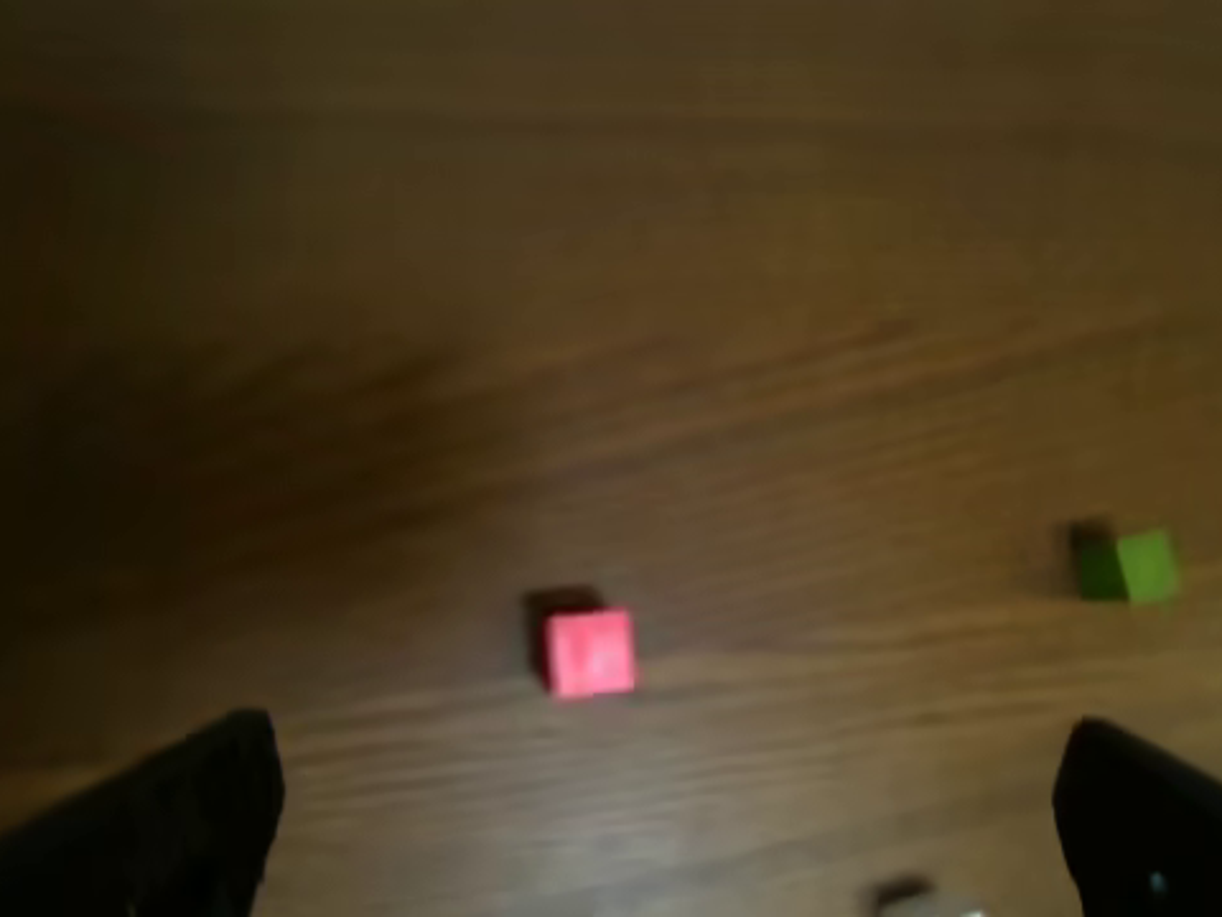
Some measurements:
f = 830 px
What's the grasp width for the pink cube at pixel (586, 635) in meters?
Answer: ~0.027 meters
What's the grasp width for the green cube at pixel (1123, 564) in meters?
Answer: ~0.026 meters
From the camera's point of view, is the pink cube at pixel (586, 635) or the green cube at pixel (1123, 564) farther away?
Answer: the green cube
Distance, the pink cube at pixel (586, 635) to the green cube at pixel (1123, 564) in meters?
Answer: ~0.222 meters
